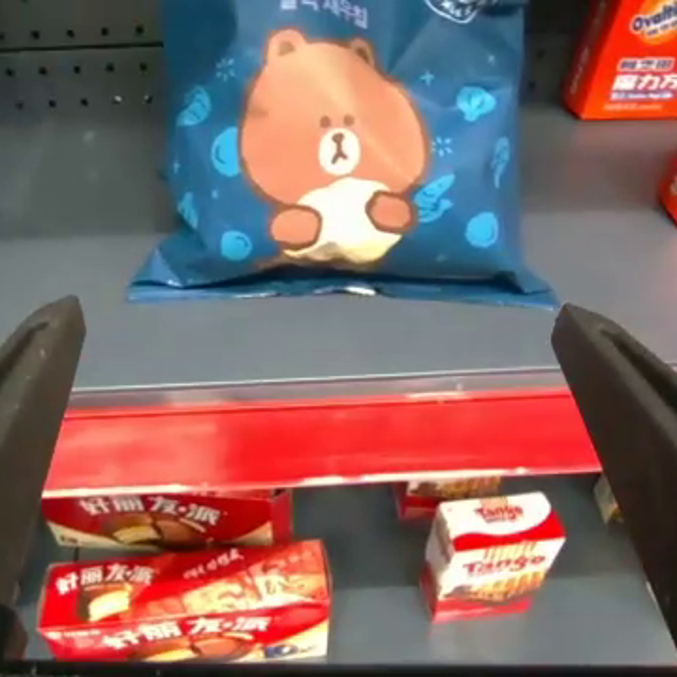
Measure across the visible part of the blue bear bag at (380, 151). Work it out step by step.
Real size ≈ 15.5 cm
Endpoints: (170, 148), (518, 153)
Apparent size = √((518 - 170)² + (153 - 148)²) = 348 px
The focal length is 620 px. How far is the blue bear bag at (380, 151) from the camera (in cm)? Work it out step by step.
Distance = focal length · real size / apparent size = 620 · 15.5 / 348 = 27.6 cm
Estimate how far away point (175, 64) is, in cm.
27.9
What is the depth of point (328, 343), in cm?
27.6
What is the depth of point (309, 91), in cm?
24.8
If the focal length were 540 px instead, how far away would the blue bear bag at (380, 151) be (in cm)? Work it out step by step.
Distance = focal length · real size / apparent size = 540 · 15.5 / 348 = 24.1 cm
